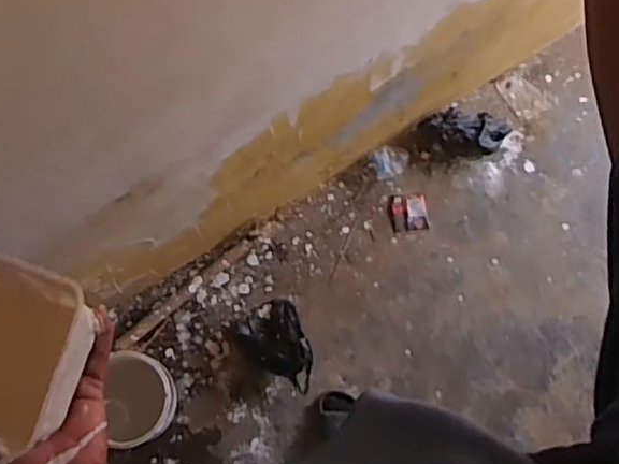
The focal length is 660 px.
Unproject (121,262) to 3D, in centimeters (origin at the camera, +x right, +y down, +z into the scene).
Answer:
(-36.4, 6.0, 126.6)

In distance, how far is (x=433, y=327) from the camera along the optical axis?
1570mm

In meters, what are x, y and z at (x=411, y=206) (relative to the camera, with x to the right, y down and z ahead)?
(0.246, -0.061, 1.620)

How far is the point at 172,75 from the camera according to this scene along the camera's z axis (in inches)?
29.96

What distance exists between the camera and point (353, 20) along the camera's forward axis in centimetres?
97.3

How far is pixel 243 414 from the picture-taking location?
1460 mm

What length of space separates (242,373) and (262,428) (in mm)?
127

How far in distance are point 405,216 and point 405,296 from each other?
0.196 m

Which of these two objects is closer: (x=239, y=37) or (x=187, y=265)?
(x=239, y=37)

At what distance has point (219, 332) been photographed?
1500 mm

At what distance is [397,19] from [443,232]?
2.265ft

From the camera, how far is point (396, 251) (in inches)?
63.23

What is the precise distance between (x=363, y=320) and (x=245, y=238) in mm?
333

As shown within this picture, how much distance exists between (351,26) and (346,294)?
28.72 inches

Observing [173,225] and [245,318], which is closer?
[173,225]

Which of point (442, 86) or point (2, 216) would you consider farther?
point (442, 86)

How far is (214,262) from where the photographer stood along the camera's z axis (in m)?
1.529

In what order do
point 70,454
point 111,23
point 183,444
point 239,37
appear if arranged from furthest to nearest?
point 183,444 > point 239,37 > point 111,23 > point 70,454

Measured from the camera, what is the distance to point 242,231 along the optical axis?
1.542 m

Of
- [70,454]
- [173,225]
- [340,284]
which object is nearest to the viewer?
[70,454]

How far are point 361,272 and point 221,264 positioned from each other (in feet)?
1.080

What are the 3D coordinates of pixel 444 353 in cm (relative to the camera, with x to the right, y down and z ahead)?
(31.0, 28.1, 154.7)

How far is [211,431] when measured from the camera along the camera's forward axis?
4.720ft
